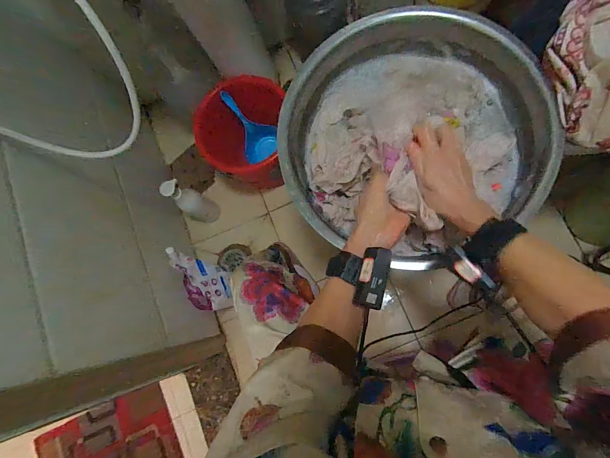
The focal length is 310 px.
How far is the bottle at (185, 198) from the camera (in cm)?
96.7
